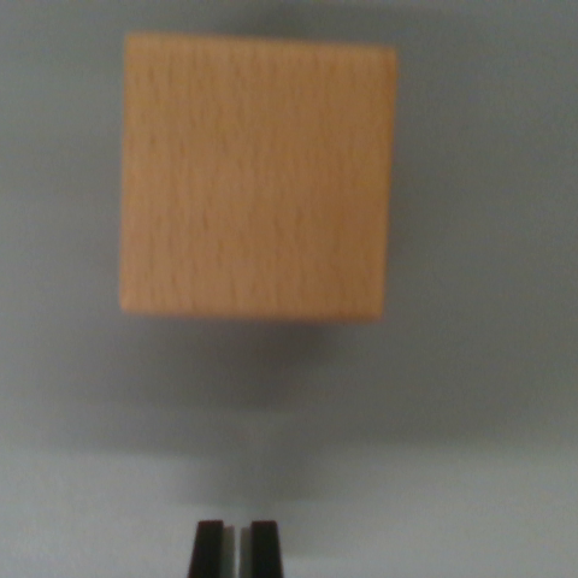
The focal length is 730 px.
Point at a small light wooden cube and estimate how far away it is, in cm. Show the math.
Pixel: (257, 141)
Edge pixels: (251, 317), (261, 40)
Size in the image = √((261 - 251)² + (317 - 40)²) = 277 px
True size ≈ 4.4 cm
Distance from the camera = focal length × true size / size in the image = 730 × 4.4 / 277 = 11.6 cm
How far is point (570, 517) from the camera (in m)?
0.17
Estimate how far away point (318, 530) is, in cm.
16.5
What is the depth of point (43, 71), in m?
0.15
